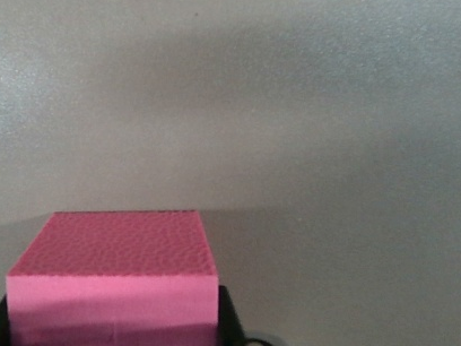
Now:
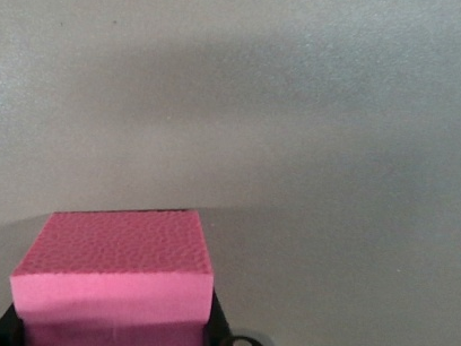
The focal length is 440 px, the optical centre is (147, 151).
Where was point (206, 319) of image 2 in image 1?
on the gripper
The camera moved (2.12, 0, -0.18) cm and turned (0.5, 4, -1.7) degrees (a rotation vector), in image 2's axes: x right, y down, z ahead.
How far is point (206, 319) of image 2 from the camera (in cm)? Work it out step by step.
In image 1: it moves with the camera, so can't triangulate
Depth ≈ 13.0 cm
